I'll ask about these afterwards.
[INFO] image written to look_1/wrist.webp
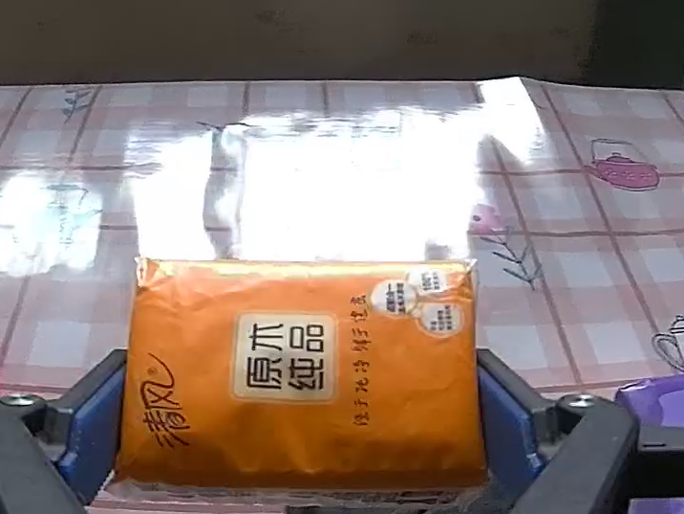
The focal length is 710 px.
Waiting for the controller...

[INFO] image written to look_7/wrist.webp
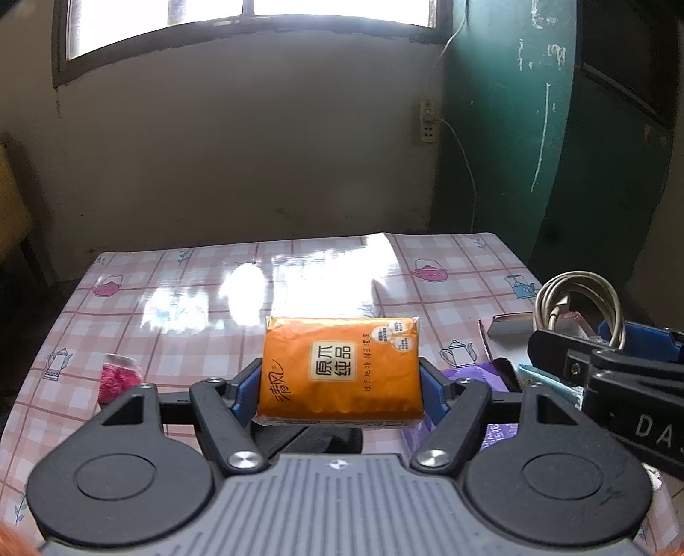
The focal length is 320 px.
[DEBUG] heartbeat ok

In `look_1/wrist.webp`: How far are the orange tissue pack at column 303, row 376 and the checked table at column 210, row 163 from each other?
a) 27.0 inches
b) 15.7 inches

b) 15.7 inches

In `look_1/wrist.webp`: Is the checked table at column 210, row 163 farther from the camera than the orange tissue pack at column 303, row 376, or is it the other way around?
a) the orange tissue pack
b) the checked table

b) the checked table

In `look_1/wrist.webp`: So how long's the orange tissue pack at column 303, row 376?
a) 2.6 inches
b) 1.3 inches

a) 2.6 inches

